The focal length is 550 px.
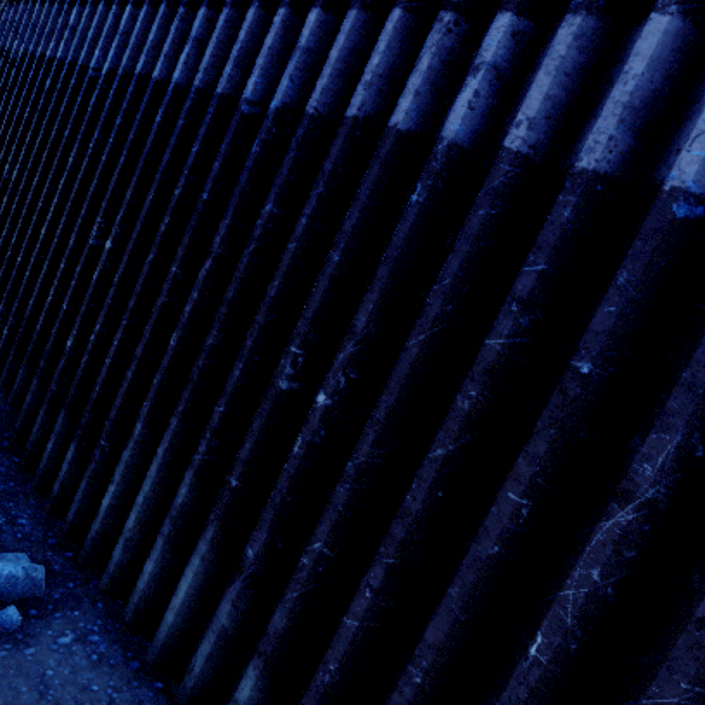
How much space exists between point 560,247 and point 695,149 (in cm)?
78

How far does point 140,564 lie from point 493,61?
519cm

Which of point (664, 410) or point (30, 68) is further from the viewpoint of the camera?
point (30, 68)

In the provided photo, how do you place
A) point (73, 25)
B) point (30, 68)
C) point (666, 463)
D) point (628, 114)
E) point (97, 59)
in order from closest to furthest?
1. point (666, 463)
2. point (628, 114)
3. point (97, 59)
4. point (73, 25)
5. point (30, 68)

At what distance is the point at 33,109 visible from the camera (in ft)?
29.9

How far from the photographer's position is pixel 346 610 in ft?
11.9

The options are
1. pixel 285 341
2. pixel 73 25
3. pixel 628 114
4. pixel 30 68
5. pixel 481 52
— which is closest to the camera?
pixel 628 114

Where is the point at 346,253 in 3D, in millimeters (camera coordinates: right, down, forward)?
(-54, -756, 4188)

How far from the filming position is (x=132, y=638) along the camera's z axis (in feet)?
16.2

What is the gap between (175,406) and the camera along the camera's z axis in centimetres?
536

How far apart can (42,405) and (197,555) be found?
12.7 ft

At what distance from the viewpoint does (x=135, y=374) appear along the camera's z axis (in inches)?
224

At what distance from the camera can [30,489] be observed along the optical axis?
655cm

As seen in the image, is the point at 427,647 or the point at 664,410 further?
the point at 427,647

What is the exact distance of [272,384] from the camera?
439 centimetres

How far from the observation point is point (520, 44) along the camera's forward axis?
144 inches

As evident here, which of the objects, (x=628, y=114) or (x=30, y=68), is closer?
(x=628, y=114)

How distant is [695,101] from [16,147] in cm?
1001

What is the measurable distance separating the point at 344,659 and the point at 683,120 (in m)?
3.73

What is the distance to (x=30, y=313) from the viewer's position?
759 centimetres

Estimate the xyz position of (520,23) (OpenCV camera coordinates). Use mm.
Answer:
(1101, -2167, 3650)

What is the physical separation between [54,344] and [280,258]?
12.9ft

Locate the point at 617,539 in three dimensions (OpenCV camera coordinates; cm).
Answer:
(129, 91, 274)
